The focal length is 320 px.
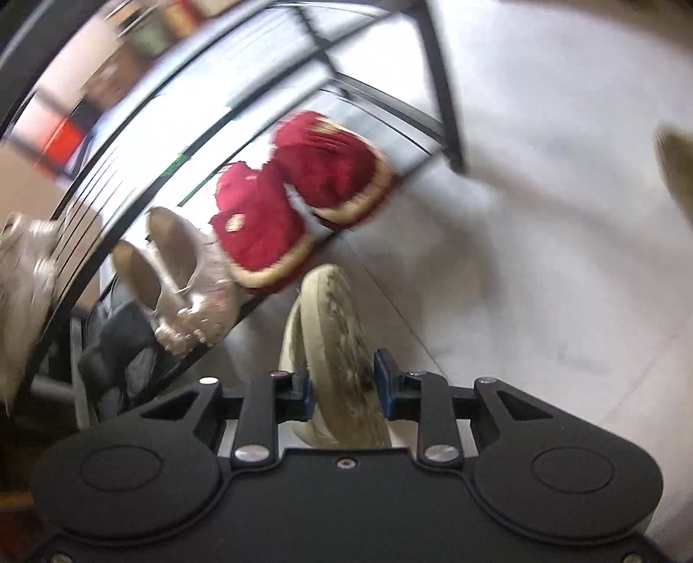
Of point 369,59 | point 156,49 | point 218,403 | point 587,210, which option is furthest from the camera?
point 156,49

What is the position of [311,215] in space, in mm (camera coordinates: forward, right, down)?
(381, -47, -91)

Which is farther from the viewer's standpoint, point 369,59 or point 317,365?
point 369,59

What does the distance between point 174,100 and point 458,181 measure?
1.31 metres

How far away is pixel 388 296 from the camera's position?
39.1 centimetres

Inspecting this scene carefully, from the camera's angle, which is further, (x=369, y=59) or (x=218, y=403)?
(x=369, y=59)

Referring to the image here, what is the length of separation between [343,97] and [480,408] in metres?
0.62

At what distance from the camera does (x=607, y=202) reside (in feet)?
1.00

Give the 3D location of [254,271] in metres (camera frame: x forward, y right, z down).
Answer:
(0.368, -0.112, -0.021)

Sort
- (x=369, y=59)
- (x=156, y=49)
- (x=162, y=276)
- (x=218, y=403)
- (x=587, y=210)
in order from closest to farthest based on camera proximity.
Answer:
(x=218, y=403) → (x=587, y=210) → (x=162, y=276) → (x=369, y=59) → (x=156, y=49)

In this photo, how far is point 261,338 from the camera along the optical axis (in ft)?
1.46

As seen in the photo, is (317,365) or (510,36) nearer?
(317,365)

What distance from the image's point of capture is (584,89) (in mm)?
361

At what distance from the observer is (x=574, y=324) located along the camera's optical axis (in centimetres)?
29.1

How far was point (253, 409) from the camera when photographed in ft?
0.25

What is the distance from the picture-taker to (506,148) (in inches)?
15.25

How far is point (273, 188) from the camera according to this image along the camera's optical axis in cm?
37.2

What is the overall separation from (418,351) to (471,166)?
261mm

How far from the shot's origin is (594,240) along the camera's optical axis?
30.3cm

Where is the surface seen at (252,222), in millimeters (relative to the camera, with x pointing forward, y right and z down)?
(401, -127, -87)

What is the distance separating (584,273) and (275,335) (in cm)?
40.5

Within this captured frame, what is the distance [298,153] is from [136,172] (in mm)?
905

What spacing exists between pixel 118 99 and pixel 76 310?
2470 millimetres
